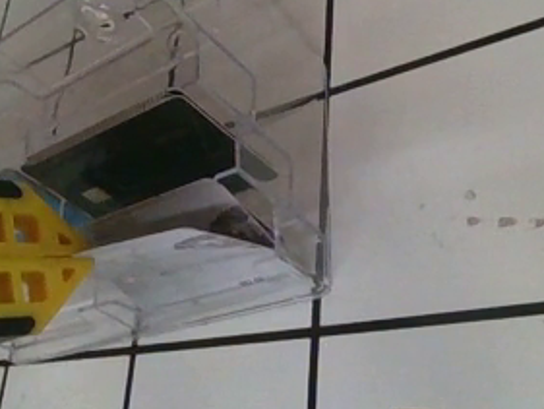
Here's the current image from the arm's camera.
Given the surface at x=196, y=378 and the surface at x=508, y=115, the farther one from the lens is the surface at x=196, y=378.
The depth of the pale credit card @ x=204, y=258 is 11.6in.
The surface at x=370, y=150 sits 11.5in from the camera.
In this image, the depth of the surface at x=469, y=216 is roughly 10.1in.
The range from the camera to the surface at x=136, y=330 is 13.5in.
